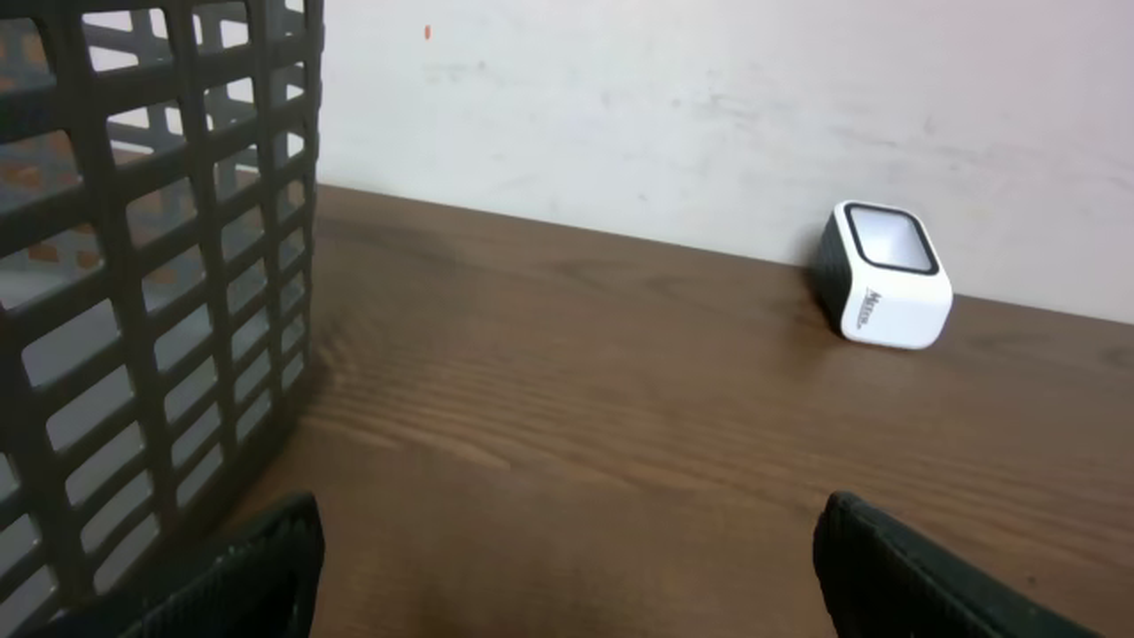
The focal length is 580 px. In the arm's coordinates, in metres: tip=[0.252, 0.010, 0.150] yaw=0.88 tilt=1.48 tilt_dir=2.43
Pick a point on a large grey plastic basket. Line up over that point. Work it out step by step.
Large grey plastic basket: pixel (153, 266)
Going straight down, the gripper lands: below the picture
Error right in the picture ≈ -0.119 m
Error up in the picture ≈ 0.084 m
Picture right, in the arm's axes = (cos(yaw), sin(yaw)) = (cos(0.88), sin(0.88)) = (0.637, 0.771)
Picture up, in the arm's axes = (-sin(yaw), cos(yaw)) = (-0.771, 0.637)
Move = error right * picture right + error up * picture up = -0.119 * (0.637, 0.771) + 0.084 * (-0.771, 0.637) = (-0.141, -0.038) m
Target = tip + move = (0.252, 0.010) + (-0.141, -0.038) = (0.111, -0.028) m
Length of the move = sqrt((-0.141)^2 + (-0.038)^2) = 0.146 m
Lined up to begin with (within 0.02 m)? 0.146 >= 0.02, so no
